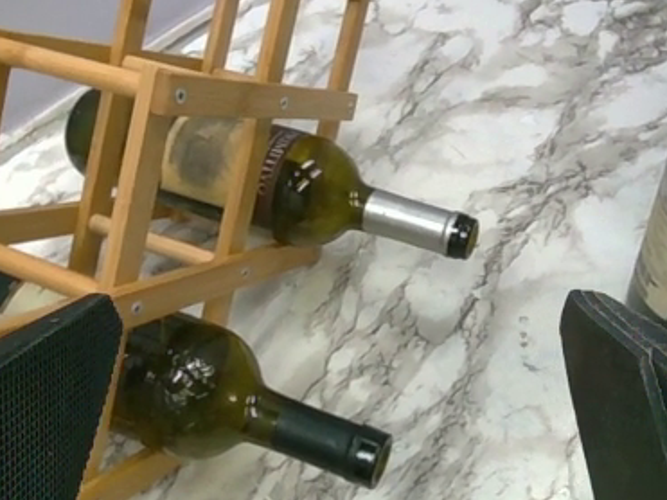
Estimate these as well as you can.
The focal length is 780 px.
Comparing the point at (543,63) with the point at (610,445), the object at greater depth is the point at (543,63).
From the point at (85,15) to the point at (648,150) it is 50.3 centimetres.
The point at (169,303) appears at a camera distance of 40.8 centimetres.
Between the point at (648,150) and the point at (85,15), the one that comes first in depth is the point at (648,150).
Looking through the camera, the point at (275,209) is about 49.3 centimetres away.
